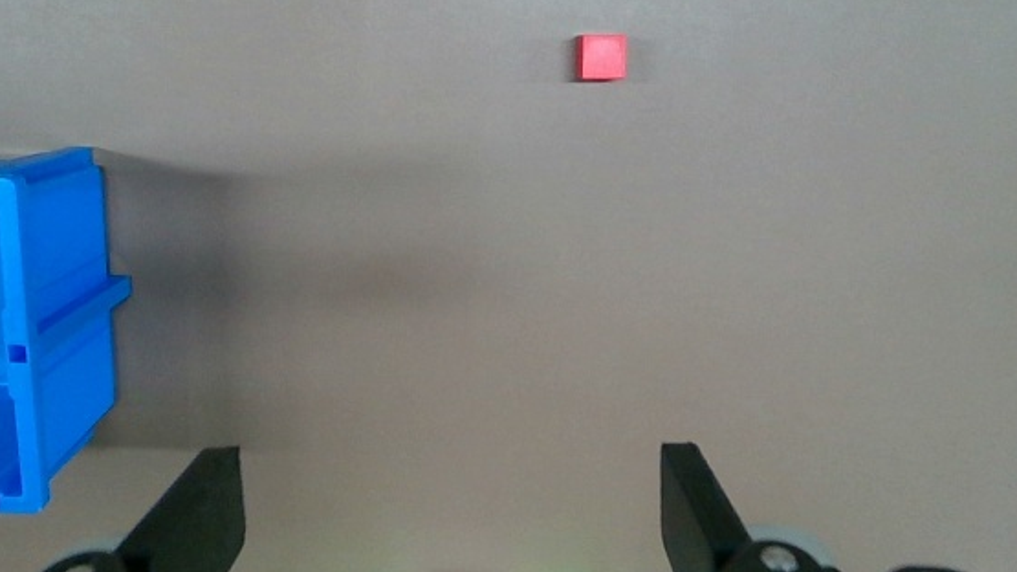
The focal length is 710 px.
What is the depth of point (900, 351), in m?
0.664
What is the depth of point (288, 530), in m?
0.686
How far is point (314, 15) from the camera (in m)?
0.591
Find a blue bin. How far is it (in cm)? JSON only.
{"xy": [15, 294], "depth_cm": 47.2}
